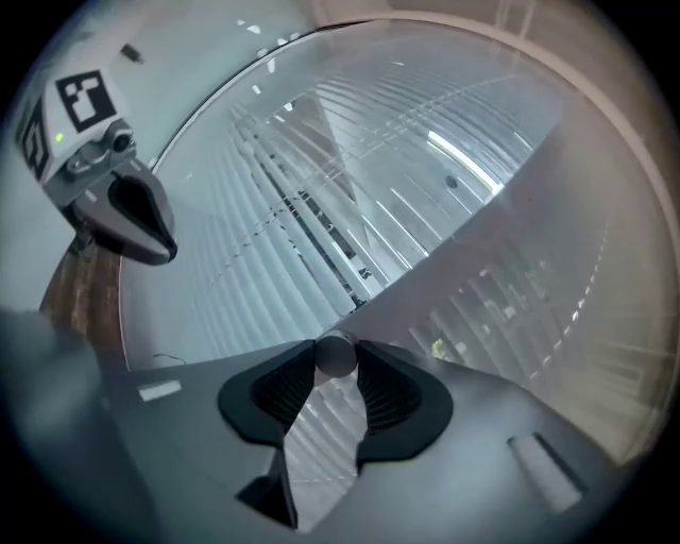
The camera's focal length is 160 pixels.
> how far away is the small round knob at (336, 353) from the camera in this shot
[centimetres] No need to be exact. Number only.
10
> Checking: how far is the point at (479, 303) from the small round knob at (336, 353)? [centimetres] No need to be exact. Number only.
10
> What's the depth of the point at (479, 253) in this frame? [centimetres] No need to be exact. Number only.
9
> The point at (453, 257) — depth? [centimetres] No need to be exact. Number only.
10
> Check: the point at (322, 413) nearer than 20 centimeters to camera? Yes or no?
yes
